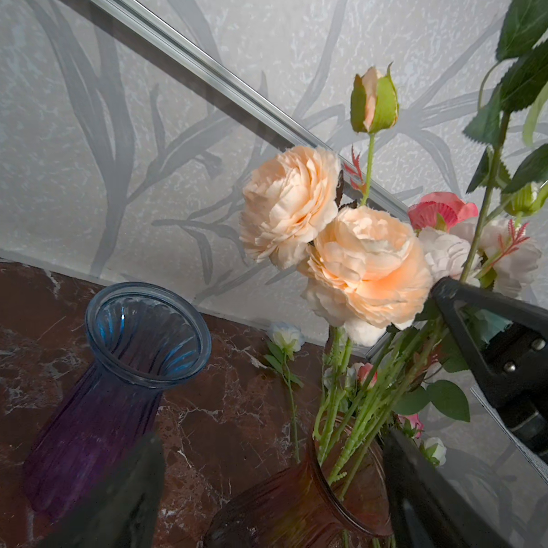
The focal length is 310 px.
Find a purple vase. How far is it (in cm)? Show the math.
Location: (147, 332)
Endpoints: (24, 480), (178, 296)
Size in pixels = sqrt((178 - 24)^2 + (480 - 296)^2) = 240 px
Actual size ≈ 21.6 cm
Depth = focal length * actual size / size in pixels = 310 * 21.6 / 240 = 27.9 cm
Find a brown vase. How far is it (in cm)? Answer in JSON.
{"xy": [290, 512], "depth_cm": 27.8}
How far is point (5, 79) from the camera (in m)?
0.40
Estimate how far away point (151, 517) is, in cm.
8.6
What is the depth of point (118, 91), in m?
0.44
